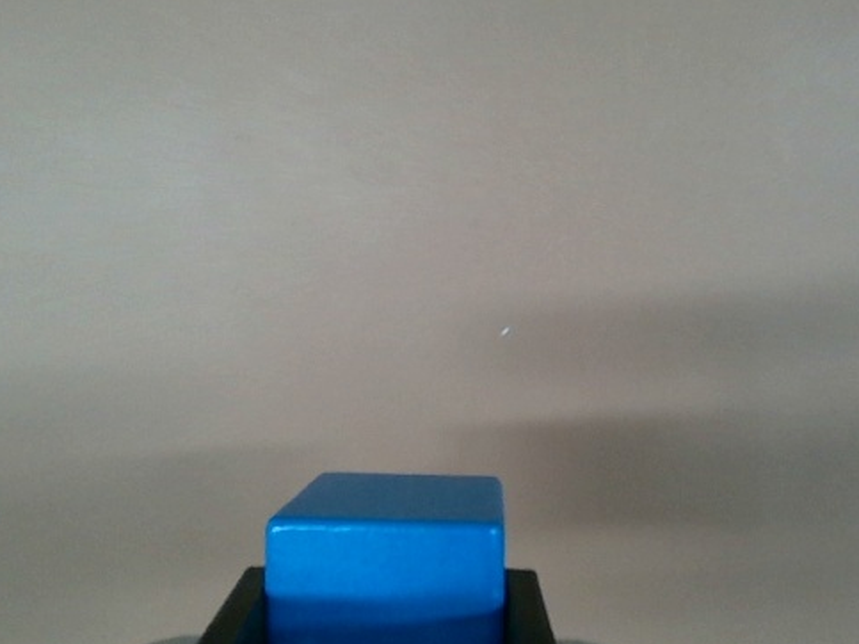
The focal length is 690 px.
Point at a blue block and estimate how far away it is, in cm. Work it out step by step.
Position in the image: (385, 637)
Edge pixels: (267, 614), (503, 620)
Apparent size = √((503 − 267)² + (620 − 614)²) = 236 px
True size ≈ 4.8 cm
Distance from the camera = focal length × true size ÷ apparent size = 690 × 4.8 ÷ 236 = 14.0 cm
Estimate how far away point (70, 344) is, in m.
0.320
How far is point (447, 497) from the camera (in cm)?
16.0
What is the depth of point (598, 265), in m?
0.296
